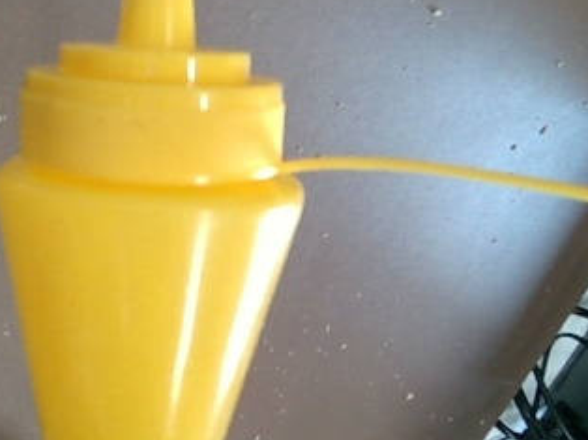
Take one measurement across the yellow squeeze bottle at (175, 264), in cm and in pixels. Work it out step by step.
Real size ≈ 3.7 cm
Opposite edges: (16, 293), (289, 244)
Apparent size = sqrt((289 - 16)^2 + (293 - 244)^2) = 277 px
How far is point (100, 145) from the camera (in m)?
0.09
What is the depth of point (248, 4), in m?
0.22
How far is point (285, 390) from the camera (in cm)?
37.4
